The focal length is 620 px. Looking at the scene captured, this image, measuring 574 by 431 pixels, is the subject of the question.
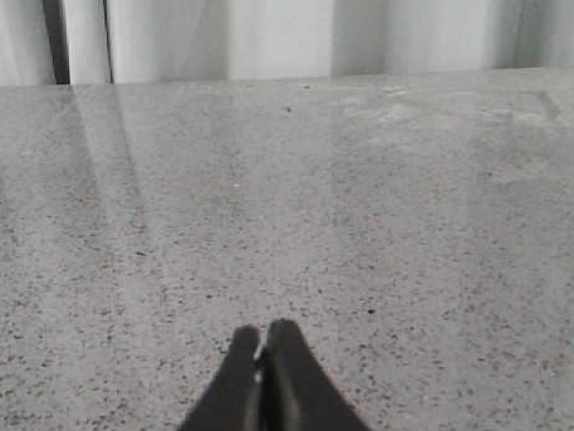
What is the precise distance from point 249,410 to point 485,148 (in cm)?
40.5

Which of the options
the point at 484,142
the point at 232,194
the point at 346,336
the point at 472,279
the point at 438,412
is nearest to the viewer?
the point at 438,412

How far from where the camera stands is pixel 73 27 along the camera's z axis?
61.5 cm

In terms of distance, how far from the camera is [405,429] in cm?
21.7

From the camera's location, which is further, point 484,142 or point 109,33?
point 109,33

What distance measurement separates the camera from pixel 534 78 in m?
0.623

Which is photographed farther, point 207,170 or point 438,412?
point 207,170

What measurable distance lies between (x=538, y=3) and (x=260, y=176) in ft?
1.359

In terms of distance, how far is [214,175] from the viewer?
1.383ft

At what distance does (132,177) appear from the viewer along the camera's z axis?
0.420m

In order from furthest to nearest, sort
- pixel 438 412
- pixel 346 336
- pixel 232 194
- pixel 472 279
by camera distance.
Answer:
pixel 232 194 → pixel 472 279 → pixel 346 336 → pixel 438 412

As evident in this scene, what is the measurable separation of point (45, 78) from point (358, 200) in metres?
0.421

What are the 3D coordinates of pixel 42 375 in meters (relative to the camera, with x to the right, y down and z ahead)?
(-0.096, 0.063, 0.243)

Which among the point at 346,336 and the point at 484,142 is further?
the point at 484,142

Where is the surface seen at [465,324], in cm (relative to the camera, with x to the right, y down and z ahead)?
(7.6, 4.6, 26.8)

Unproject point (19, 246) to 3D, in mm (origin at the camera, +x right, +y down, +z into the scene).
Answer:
(-147, 17, 336)

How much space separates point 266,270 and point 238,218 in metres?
0.062

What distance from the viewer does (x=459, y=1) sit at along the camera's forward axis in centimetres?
62.7

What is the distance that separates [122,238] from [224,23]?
364 mm

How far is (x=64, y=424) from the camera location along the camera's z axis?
8.67 inches

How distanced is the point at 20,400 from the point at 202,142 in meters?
0.283

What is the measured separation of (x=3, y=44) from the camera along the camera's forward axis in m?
0.621

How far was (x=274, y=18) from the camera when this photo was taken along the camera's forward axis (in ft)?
2.066
